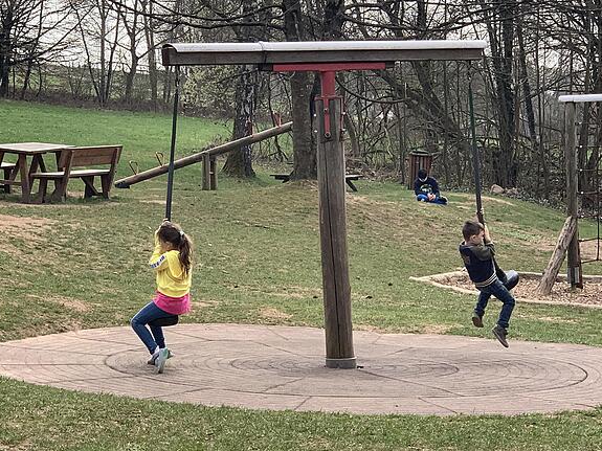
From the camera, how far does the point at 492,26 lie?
32.8 metres

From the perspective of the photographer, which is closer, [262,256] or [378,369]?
[378,369]

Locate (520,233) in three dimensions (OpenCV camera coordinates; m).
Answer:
(4.47, 0.17, 23.33)

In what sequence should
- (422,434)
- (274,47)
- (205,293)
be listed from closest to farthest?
(422,434) → (274,47) → (205,293)

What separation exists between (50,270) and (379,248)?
23.8 feet

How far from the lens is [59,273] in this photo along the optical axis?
45.6 feet

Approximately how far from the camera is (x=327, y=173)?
29.8 ft

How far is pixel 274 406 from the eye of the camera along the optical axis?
7.34 meters

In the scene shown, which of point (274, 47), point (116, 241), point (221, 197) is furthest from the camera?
point (221, 197)

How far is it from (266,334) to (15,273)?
12.0ft

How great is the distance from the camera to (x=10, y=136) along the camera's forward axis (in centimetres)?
3363

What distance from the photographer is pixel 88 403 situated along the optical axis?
7.09 m

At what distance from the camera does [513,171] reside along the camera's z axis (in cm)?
3312

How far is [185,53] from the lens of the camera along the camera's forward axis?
8664mm

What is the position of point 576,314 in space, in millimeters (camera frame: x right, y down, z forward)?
(3308, 1069, 13780)

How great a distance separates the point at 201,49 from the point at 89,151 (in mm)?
12964

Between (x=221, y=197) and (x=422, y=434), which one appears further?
(x=221, y=197)

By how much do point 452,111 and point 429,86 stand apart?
38.6 inches

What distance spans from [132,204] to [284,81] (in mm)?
15433

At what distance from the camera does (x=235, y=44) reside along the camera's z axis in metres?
8.84

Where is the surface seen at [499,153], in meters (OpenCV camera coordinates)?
(5.78, -2.10, 33.34)

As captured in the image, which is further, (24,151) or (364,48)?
(24,151)

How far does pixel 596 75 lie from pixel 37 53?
25765mm
